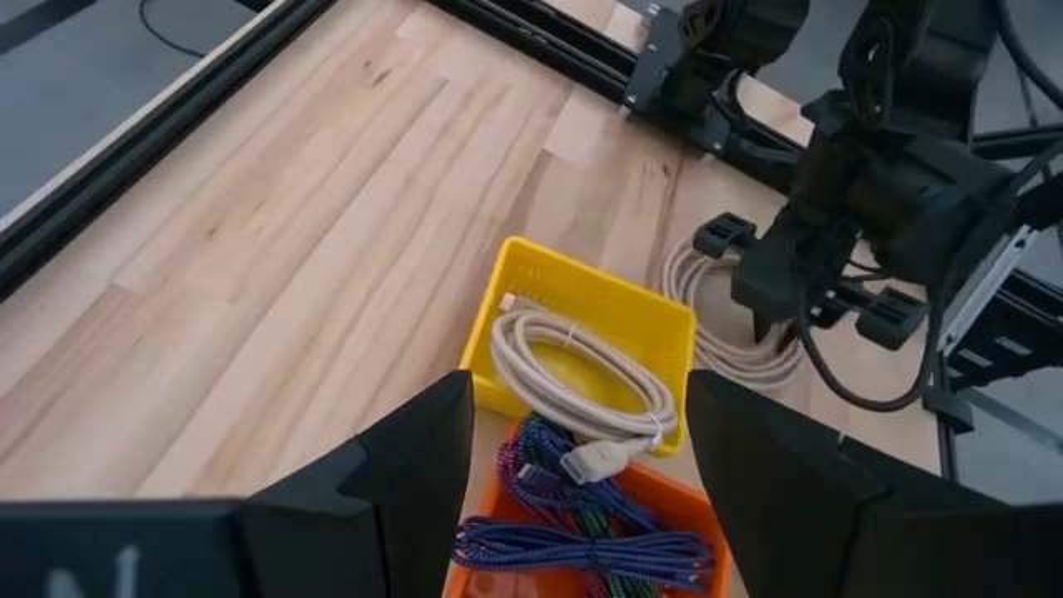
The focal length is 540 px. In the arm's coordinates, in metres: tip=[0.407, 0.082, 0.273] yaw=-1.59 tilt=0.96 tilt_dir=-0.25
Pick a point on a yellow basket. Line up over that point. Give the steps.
Yellow basket: pixel (643, 323)
Going straight down, the gripper lands at: (417, 565)
Offset right in the picture ≈ 0.144 m
Offset up in the picture ≈ 0.165 m
Picture right, in the arm's axes = (cos(yaw), sin(yaw)) = (cos(-1.59), sin(-1.59)) = (-0.019, -1.000)
Picture up, in the arm's axes = (-sin(yaw), cos(yaw)) = (1.000, -0.019)
Move = offset right * picture right + offset up * picture up = 0.144 * (-0.019, -1.000) + 0.165 * (1.000, -0.019) = (0.162, -0.147) m
Target = tip + move = (0.407, 0.082) + (0.162, -0.147) = (0.569, -0.065) m
Length of the move = sqrt(0.162^2 + (-0.147)^2) = 0.219 m
Lined up to begin with (within 0.02 m)? 0.219 >= 0.02, so no
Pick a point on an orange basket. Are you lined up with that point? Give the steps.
Orange basket: pixel (676, 504)
Going straight down, the gripper lands at: (417, 565)
Offset right in the picture ≈ 0.151 m
Offset up in the picture ≈ 0.034 m
Picture right, in the arm's axes = (cos(yaw), sin(yaw)) = (cos(-1.59), sin(-1.59)) = (-0.019, -1.000)
Picture up, in the arm's axes = (-sin(yaw), cos(yaw)) = (1.000, -0.019)
Move = offset right * picture right + offset up * picture up = 0.151 * (-0.019, -1.000) + 0.034 * (1.000, -0.019) = (0.031, -0.152) m
Target = tip + move = (0.407, 0.082) + (0.031, -0.152) = (0.438, -0.070) m
Length of the move = sqrt(0.031^2 + (-0.152)^2) = 0.155 m
Lined up (within 0.02 m)? 0.155 >= 0.02, so no
